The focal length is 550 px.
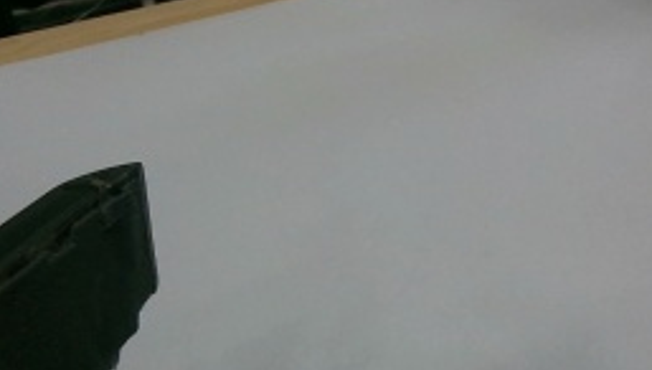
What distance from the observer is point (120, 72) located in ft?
1.162

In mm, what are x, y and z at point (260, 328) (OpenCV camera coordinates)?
(-23, 52, 203)

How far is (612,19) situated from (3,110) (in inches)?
15.57

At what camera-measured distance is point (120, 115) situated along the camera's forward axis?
31.5 centimetres

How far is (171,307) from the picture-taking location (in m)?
0.213

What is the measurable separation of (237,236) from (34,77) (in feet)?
0.671

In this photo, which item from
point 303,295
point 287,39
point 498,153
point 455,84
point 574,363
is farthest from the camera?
point 287,39

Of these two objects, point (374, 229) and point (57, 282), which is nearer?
point (57, 282)

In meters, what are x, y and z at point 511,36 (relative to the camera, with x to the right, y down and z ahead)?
(0.125, -0.100, 0.360)

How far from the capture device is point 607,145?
266 millimetres

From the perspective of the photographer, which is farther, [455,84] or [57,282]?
[455,84]

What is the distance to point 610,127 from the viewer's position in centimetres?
27.8

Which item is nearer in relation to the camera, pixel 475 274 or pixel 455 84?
pixel 475 274

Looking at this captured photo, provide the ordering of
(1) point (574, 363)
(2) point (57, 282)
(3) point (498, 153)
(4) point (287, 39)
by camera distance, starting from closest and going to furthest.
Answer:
(2) point (57, 282), (1) point (574, 363), (3) point (498, 153), (4) point (287, 39)

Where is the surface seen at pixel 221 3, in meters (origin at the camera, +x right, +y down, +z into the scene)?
(-0.087, -0.154, 0.472)

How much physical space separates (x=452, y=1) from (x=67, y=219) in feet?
1.268

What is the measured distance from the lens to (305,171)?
0.878ft

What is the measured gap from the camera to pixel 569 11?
0.384 metres

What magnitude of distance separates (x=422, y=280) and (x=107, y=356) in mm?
150

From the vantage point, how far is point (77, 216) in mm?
75

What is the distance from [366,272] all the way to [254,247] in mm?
48

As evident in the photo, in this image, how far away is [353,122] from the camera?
0.296 m

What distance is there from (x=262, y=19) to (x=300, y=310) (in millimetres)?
260
